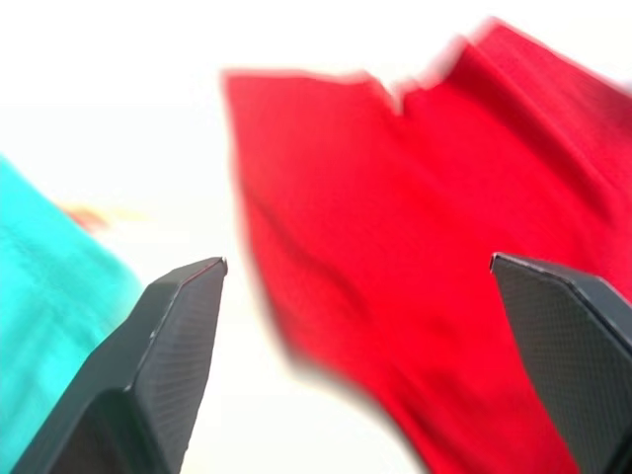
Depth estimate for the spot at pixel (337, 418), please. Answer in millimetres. 169
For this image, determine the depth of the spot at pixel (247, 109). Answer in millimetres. 270
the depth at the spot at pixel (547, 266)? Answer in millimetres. 82
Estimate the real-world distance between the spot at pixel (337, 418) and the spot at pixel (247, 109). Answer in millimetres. 204
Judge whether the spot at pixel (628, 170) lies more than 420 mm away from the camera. no
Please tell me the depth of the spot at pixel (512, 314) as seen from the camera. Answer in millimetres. 93
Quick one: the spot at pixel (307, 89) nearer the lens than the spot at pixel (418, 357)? no
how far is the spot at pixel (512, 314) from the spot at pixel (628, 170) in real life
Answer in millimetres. 275
